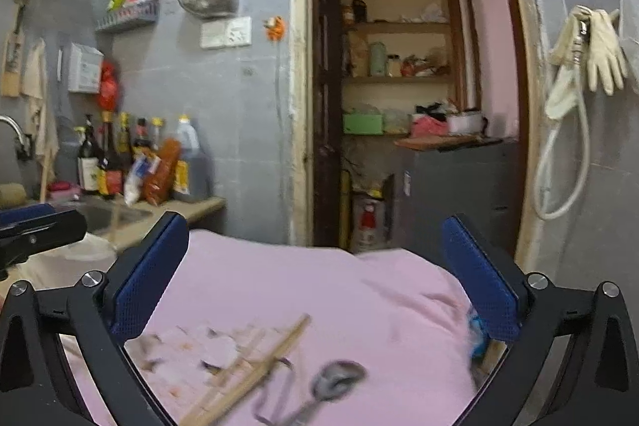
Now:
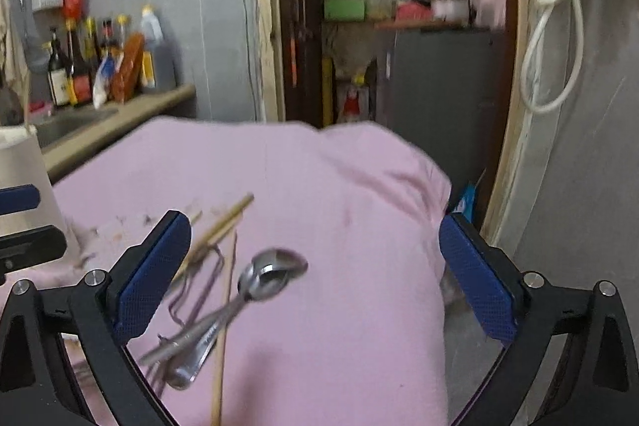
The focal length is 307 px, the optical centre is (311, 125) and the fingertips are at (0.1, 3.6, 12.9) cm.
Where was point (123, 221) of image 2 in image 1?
[187, 332]
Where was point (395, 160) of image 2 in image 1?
[428, 282]
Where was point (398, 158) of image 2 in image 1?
[430, 280]
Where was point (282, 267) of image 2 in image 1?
[349, 375]
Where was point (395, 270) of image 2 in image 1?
[438, 371]
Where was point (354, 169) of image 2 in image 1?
[394, 291]
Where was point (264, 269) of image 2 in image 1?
[334, 378]
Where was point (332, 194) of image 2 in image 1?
[379, 314]
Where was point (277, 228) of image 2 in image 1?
[335, 343]
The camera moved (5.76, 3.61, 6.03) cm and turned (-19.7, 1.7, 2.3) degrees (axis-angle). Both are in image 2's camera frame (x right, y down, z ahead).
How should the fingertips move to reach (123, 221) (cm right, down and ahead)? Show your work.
Same point in image 1: (187, 332)
Lens distortion: too large to triangulate
Estimated depth ≈ 27.3 cm
Right of the camera ≈ -20.3 cm
Down from the camera ≈ 10.4 cm
From the fingertips = (right, down, depth) − fingertips = (-20.3, 10.4, 27.3) − (0.1, 3.6, 12.9) = (-20.4, 6.8, 14.4) cm
Would closing now pinch that exact spot? no
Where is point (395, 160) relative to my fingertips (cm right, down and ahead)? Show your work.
Same point in image 1: (428, 282)
Lens distortion: too large to triangulate
Estimated depth ≈ 35.6 cm
Right of the camera ≈ 10.1 cm
Down from the camera ≈ 4.2 cm
From the fingertips = (right, down, depth) − fingertips = (10.1, 4.2, 35.6) − (0.1, 3.6, 12.9) = (10.0, 0.6, 22.7) cm
Would closing now pinch that exact spot? no
